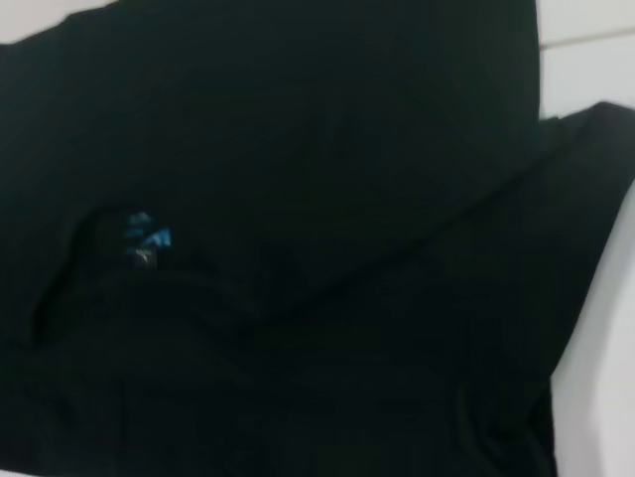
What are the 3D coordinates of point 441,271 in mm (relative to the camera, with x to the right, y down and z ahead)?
(60, 16, 308)

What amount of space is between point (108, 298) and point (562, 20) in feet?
1.084

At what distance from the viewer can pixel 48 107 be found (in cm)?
54.8

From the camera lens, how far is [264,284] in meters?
0.354

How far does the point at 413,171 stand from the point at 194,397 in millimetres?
178

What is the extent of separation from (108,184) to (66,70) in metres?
0.167

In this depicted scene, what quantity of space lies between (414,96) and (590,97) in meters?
0.099

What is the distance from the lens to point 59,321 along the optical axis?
0.419m

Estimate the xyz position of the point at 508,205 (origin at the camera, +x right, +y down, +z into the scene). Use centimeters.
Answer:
(9.4, -1.8, 30.9)

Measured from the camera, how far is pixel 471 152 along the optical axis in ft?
1.086

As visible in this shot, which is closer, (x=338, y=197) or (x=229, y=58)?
(x=338, y=197)

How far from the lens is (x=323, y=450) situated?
295 millimetres

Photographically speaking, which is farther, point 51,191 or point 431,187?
point 51,191

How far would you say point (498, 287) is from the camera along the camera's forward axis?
0.292 metres

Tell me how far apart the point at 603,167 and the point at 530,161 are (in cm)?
3.5

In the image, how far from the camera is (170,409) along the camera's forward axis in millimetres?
347

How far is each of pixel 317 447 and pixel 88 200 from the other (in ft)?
0.916

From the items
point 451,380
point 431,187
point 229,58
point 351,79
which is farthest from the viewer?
point 229,58

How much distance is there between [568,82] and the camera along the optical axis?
0.324m

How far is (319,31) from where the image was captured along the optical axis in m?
0.430

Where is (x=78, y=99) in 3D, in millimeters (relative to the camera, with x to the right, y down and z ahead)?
(-214, -123, 532)

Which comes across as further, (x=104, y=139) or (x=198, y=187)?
(x=104, y=139)

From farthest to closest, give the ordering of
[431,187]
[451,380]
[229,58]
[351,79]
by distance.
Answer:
[229,58] → [351,79] → [431,187] → [451,380]
